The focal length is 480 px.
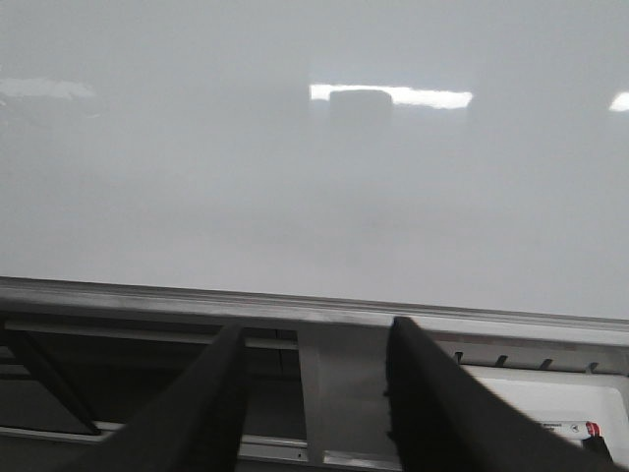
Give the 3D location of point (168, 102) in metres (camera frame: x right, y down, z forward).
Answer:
(-0.098, -0.080, 0.316)

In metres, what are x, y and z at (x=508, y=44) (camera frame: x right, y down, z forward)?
(0.110, -0.105, 0.281)

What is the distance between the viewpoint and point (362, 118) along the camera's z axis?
30.4 cm

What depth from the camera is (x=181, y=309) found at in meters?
0.353

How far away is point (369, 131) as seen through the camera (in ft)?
1.006

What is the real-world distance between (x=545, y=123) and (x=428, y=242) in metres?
0.101

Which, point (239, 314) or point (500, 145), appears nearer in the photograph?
point (500, 145)

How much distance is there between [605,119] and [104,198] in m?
0.328

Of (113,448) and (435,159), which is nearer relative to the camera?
(113,448)

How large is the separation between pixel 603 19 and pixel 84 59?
31.5 centimetres

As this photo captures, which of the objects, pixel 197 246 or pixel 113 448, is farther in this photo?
pixel 197 246

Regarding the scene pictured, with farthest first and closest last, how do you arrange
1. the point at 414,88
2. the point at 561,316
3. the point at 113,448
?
the point at 561,316 > the point at 414,88 > the point at 113,448

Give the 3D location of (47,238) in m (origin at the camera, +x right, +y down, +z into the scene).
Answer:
(-0.198, 0.009, 0.354)

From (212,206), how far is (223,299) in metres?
0.069

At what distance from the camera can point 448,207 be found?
12.44 inches

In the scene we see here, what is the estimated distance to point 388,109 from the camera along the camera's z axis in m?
0.301

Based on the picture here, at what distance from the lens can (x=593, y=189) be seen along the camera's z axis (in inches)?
11.89

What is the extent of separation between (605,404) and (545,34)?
1.135 feet

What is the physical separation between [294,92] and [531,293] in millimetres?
207

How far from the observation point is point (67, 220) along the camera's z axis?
34.9 cm

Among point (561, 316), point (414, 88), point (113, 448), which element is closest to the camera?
point (113, 448)

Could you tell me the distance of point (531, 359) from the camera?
44.0cm

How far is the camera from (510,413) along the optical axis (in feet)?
0.247
